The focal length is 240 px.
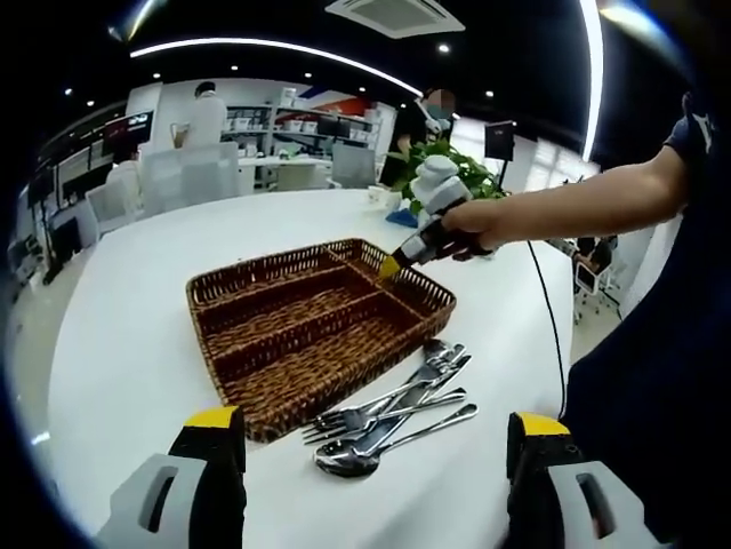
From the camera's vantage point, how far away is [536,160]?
12.099 ft

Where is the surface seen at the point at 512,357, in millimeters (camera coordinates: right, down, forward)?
(229, 105, 359)

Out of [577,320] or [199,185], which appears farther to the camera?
[577,320]

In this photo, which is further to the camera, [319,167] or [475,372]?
[319,167]

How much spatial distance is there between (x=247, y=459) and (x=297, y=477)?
0.049 metres

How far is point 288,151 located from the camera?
2708mm

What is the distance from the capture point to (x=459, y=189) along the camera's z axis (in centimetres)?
28.2

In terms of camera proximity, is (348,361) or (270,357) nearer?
(270,357)

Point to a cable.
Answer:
(555, 332)

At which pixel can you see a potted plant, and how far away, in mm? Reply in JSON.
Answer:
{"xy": [475, 176], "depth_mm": 586}

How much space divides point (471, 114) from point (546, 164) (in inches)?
77.92

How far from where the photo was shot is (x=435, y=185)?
0.295m

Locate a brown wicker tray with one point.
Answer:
(217, 366)

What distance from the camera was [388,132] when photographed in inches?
184.47

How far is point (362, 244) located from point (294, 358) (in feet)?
0.987

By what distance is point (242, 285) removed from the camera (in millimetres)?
345

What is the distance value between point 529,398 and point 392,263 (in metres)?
0.299

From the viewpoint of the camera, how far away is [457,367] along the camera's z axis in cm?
31.5

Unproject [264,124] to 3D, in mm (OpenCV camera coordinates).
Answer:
(-2111, -3166, 3243)

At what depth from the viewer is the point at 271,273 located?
0.382 metres
